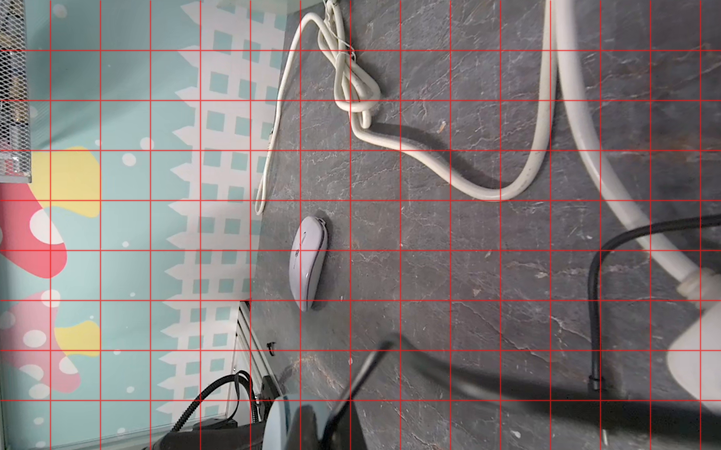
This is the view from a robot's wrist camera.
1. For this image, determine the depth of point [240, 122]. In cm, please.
61.2
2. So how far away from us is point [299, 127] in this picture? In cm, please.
48.2
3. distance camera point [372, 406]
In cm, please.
30.8
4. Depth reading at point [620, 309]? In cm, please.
16.8
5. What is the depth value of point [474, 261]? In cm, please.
23.2
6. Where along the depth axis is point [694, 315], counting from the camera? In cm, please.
14.9
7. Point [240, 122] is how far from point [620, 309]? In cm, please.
59.6
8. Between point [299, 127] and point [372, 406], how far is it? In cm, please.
34.6
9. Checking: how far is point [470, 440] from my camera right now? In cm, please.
22.4
